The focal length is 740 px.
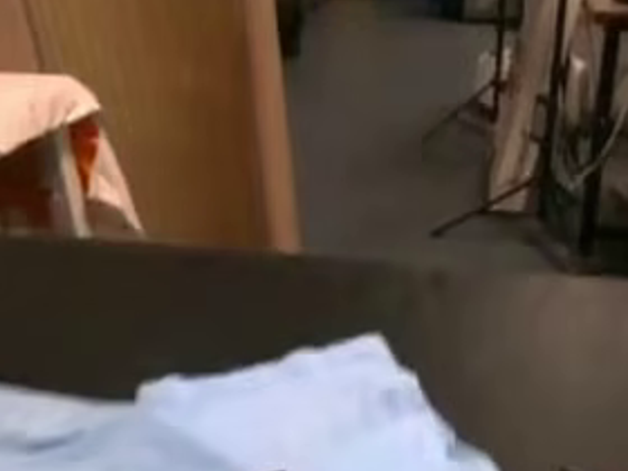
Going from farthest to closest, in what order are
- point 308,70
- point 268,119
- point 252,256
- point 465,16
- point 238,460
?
1. point 465,16
2. point 308,70
3. point 268,119
4. point 252,256
5. point 238,460

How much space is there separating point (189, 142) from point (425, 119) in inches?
74.79

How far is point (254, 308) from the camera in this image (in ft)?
1.86

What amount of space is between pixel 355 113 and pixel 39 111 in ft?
9.04

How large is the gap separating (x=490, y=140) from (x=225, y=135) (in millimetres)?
1679

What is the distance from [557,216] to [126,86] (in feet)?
4.63

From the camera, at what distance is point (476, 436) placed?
16.48 inches

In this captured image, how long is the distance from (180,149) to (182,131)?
0.05 meters

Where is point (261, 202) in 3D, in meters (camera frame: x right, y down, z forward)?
(-0.150, -0.092, 2.227)

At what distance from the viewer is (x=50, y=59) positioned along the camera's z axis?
191.2 cm

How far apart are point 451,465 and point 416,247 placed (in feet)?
6.92

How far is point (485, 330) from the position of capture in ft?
1.70

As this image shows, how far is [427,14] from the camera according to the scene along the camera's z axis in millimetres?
6191

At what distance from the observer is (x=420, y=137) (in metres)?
3.50

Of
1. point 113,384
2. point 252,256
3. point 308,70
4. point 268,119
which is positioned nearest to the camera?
point 113,384

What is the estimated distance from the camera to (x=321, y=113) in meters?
3.88

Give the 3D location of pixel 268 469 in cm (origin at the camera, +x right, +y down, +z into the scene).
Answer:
(-2.5, 13.0, 40.3)

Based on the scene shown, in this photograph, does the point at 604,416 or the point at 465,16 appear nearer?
the point at 604,416

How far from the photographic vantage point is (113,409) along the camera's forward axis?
18.09 inches

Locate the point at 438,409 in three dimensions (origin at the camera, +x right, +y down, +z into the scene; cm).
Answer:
(7.7, 10.7, 44.5)

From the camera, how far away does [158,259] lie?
652mm

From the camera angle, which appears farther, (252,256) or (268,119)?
(268,119)
